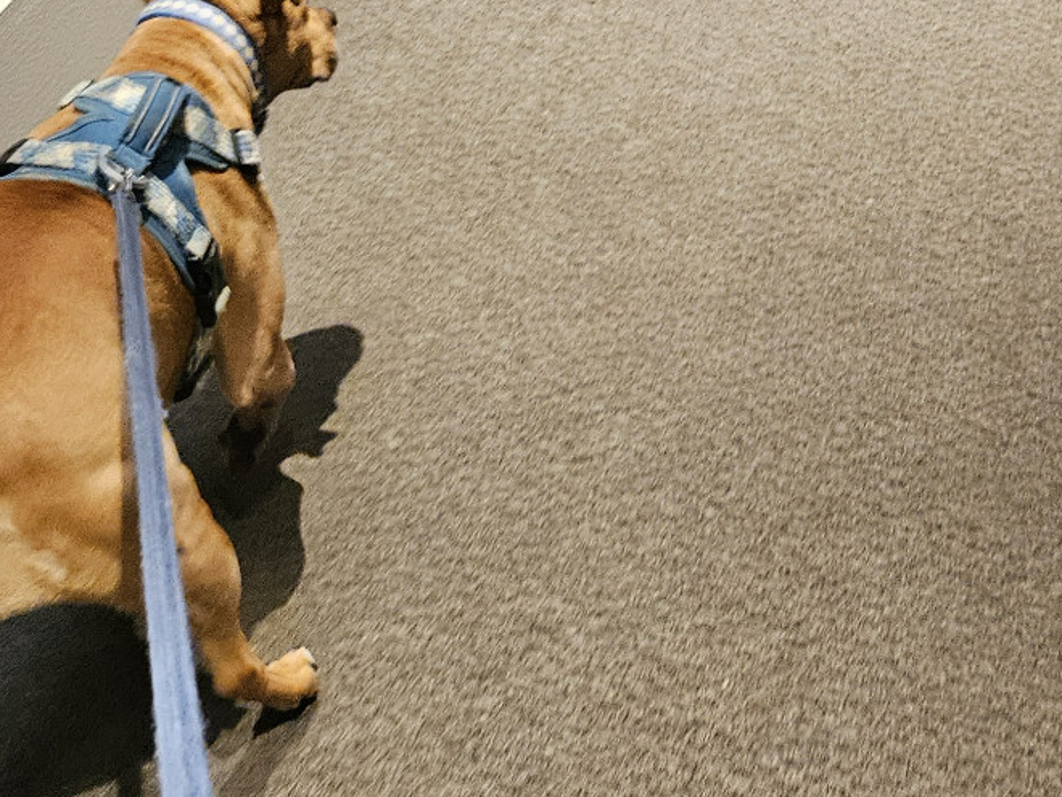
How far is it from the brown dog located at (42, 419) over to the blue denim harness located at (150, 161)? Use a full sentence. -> Between the brown dog located at (42, 419) and the blue denim harness located at (150, 161), the distance is 0.23 metres.
